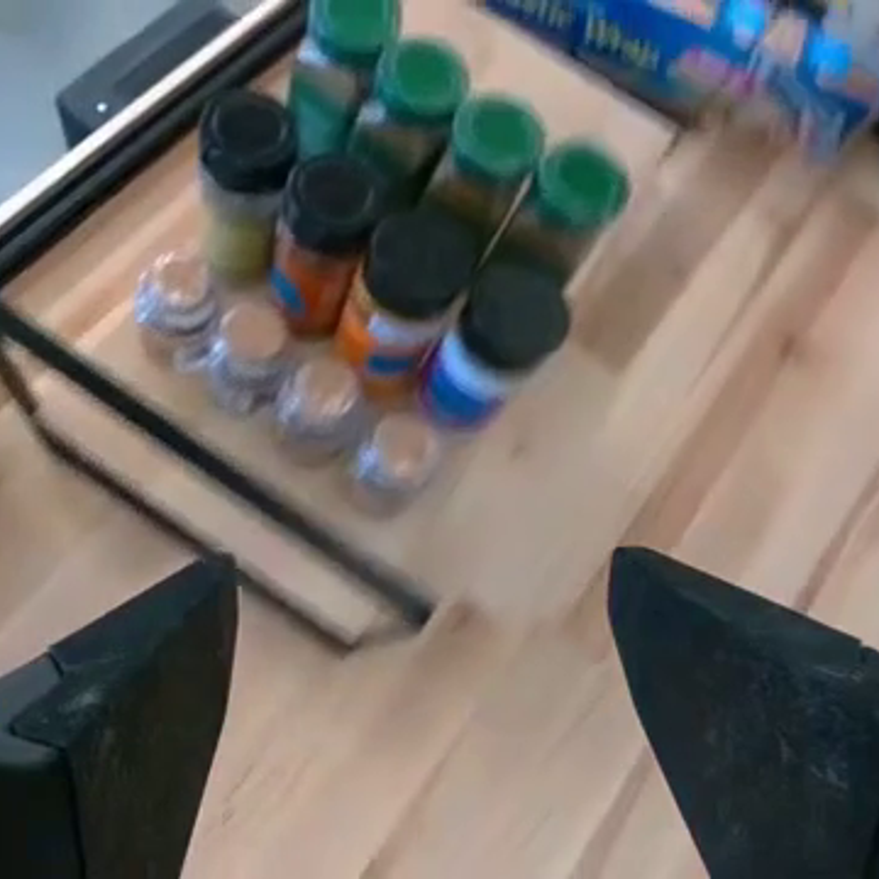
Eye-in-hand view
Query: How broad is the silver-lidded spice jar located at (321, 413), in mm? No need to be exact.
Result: 40
